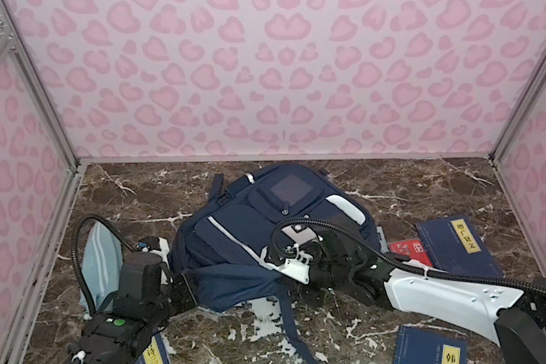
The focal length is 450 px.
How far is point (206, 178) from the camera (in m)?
1.190
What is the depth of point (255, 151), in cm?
125.6
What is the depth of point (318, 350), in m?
0.891
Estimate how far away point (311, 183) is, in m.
1.107
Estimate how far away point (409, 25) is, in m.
0.982
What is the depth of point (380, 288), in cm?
65.3
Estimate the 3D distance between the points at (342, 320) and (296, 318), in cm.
9.5
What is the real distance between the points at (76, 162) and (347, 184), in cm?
75.6
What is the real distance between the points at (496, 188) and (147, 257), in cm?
92.2
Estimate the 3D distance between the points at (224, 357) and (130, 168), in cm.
59.8
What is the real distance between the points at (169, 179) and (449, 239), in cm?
71.5
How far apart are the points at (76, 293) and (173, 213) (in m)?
0.286
